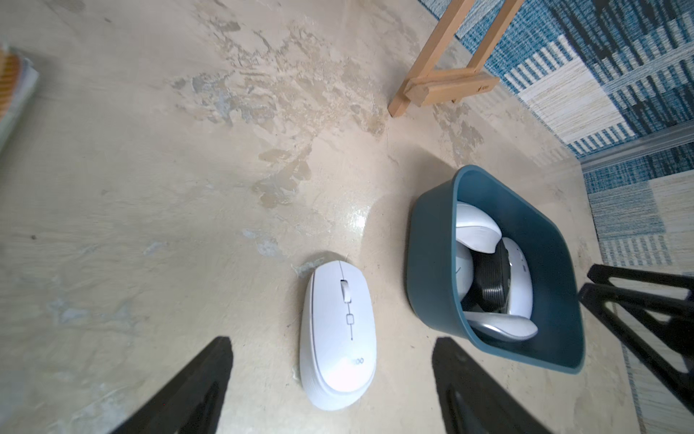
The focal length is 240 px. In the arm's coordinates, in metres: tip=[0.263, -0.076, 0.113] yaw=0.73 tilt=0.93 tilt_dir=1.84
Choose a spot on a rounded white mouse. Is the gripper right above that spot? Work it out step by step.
Rounded white mouse: at (463, 256)
Going straight down, the gripper lands at: (265, 326)
Offset right in the image ≈ 0.203 m
Offset up in the image ≈ 0.059 m
Image right, in the arm's axes = (cos(yaw), sin(yaw)) = (cos(0.73), sin(0.73)) = (0.745, 0.667)
Image up, in the arm's axes = (-sin(yaw), cos(yaw)) = (-0.667, 0.745)
Move = offset right * image right + offset up * image up = 0.203 * (0.745, 0.667) + 0.059 * (-0.667, 0.745) = (0.112, 0.179) m
Goal = tip + move = (0.263, -0.076) + (0.112, 0.179) = (0.375, 0.103) m
Distance to move = sqrt(0.112^2 + 0.179^2) = 0.211 m
Lined up (within 0.02 m)? 0.211 >= 0.02, so no
